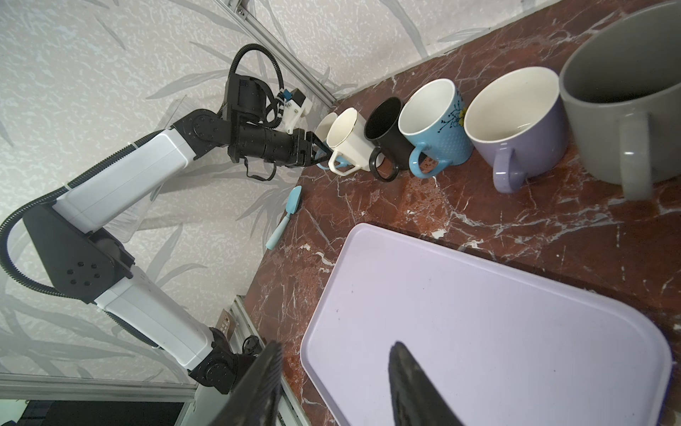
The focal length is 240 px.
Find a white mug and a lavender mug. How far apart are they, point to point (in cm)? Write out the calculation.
White mug: at (346, 139), depth ≈ 44.9 cm
Lavender mug: at (514, 121), depth ≈ 30.7 cm
Difference in the image plane ≈ 20.8 cm
Depth difference = 44.9 − 30.7 = 14.2 cm
Distance = √(difference in the image plane² + depth difference²) = √(20.8² + 14.2²) = 25.2 cm
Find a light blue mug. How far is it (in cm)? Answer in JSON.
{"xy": [450, 142], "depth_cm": 32.6}
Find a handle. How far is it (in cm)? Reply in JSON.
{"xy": [422, 147], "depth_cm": 32.7}
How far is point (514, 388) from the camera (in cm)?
22.8
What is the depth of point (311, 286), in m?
0.529
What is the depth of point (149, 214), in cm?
65.4
